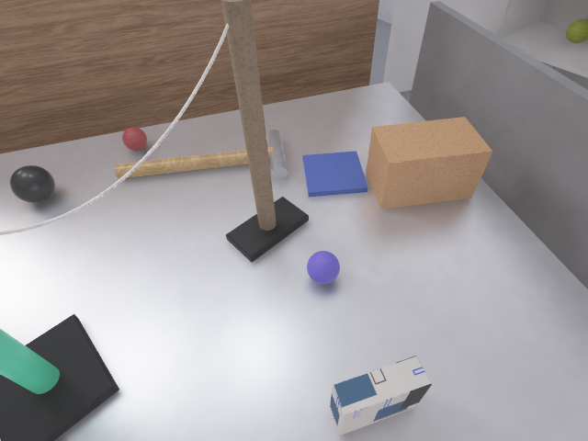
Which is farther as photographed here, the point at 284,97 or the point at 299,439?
the point at 284,97

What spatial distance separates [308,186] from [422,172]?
0.177 metres

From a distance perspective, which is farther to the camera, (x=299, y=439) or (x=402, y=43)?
(x=402, y=43)

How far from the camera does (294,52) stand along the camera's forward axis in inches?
33.21

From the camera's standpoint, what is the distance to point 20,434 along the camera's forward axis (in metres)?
0.364

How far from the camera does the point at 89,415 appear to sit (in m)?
0.386

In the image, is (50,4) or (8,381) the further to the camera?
(50,4)

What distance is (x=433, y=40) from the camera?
758 millimetres

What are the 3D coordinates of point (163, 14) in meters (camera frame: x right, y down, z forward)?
(-0.255, -0.405, 0.717)

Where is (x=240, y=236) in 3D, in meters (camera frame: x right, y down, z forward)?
(-0.077, 0.023, 0.523)

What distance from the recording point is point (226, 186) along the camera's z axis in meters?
0.617

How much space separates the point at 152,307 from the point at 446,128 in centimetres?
48.6

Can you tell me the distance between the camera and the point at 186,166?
2.073ft

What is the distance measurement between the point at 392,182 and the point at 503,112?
0.875ft

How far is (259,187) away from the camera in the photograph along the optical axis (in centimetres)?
46.6

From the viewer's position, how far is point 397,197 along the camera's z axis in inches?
21.78

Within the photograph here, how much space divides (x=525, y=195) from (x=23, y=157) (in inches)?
35.94
